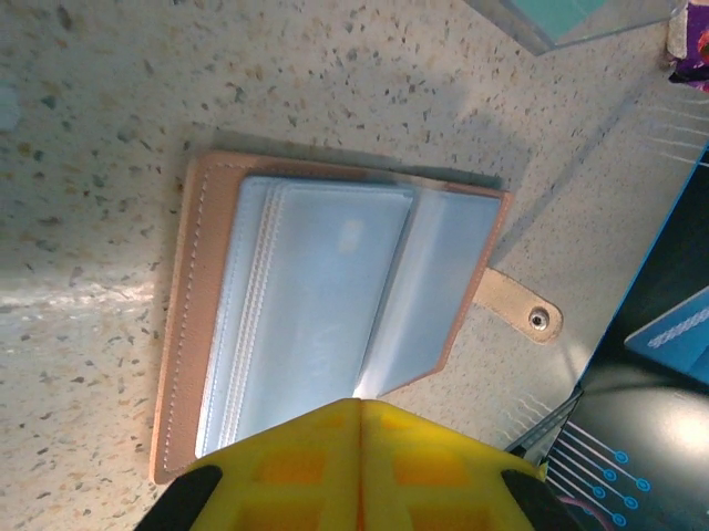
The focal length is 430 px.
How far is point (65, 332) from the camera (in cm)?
10.1
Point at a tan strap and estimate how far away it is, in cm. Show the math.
Pixel: (530, 314)
Edges: (508, 322), (529, 290)
Span in the image = sqrt((529 - 508)^2 + (322 - 290)^2) = 38 px
True span ≈ 2.0 cm
Distance from the camera = focal length * true span / span in the image = 430 * 2.0 / 38 = 22.6 cm
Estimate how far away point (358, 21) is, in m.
0.117
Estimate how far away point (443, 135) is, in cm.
16.4
